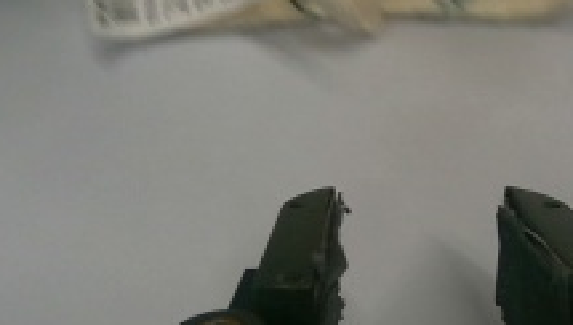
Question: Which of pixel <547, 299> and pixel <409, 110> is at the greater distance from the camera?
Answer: Pixel <409, 110>.

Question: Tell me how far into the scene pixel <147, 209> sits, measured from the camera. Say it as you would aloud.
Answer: Six inches.

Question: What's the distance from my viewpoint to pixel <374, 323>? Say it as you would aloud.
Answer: Five inches.

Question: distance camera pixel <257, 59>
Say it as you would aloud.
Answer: Seven inches.

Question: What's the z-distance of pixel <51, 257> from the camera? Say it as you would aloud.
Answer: Six inches.

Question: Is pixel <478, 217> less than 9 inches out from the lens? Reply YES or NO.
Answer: YES.

